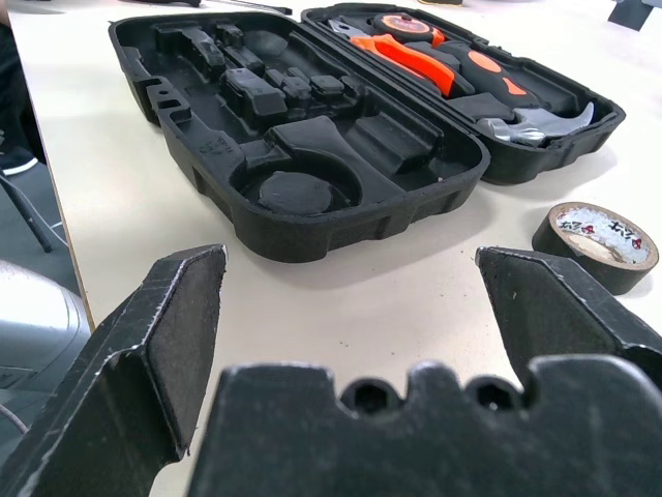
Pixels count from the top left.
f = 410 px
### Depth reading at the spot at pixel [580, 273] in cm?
approximately 7.3 cm

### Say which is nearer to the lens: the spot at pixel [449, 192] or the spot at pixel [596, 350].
the spot at pixel [596, 350]

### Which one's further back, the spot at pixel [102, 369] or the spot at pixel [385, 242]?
the spot at pixel [385, 242]

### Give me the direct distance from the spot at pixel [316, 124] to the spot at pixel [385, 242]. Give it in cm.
approximately 7.5 cm

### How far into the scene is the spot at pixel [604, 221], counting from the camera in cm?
approximately 21.8 cm

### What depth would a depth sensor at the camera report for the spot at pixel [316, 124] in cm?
approximately 22.2 cm

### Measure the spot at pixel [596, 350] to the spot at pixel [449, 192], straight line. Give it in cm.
approximately 13.6 cm

